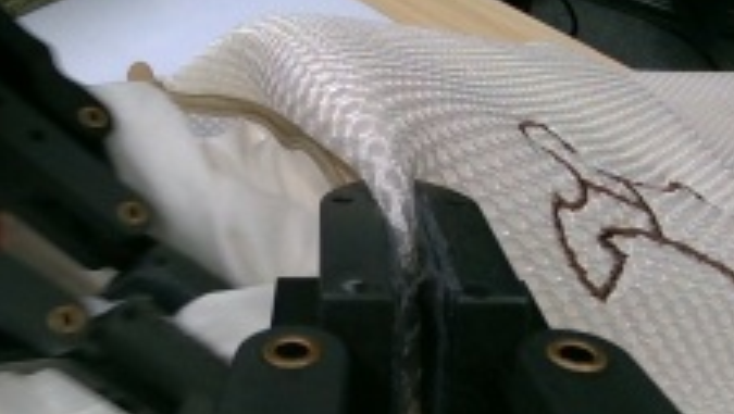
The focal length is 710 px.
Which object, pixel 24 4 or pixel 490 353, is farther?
pixel 24 4

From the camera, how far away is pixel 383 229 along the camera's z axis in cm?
8.9

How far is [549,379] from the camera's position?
66mm

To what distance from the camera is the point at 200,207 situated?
0.15 meters

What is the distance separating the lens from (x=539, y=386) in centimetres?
6.5

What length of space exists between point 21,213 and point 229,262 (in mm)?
44

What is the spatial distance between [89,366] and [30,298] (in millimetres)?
16

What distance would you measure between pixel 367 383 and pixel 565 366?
0.80 inches

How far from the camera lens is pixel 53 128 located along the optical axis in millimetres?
135

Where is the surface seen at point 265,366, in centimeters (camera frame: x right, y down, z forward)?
(-1.0, 1.5, 6.6)

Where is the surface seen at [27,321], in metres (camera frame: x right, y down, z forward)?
(-0.057, 0.019, 0.117)

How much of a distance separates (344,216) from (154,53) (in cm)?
33.7

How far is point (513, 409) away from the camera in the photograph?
2.74 inches

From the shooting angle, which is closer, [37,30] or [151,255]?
[151,255]

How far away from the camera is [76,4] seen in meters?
0.42

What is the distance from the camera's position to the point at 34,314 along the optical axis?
0.12 metres

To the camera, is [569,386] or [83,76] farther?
[83,76]

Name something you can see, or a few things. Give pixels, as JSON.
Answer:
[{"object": "mesh bag", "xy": [641, 122]}]
